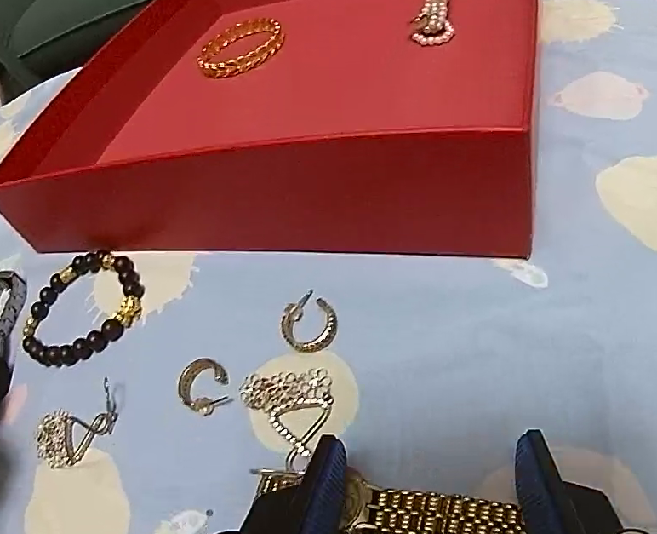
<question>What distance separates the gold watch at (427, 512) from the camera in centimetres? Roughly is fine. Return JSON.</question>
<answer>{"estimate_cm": 11}</answer>
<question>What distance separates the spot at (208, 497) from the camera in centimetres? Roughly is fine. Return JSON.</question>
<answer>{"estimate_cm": 14}</answer>
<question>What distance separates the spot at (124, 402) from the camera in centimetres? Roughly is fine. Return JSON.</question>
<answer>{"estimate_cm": 17}</answer>
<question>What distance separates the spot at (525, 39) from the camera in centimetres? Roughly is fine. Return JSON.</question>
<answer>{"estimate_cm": 23}</answer>
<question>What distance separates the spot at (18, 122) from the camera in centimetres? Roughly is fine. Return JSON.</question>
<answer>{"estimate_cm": 40}</answer>
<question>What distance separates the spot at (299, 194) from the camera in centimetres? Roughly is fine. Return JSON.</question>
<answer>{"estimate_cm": 16}</answer>
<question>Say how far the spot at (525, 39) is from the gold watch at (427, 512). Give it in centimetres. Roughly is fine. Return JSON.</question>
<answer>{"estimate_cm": 22}</answer>
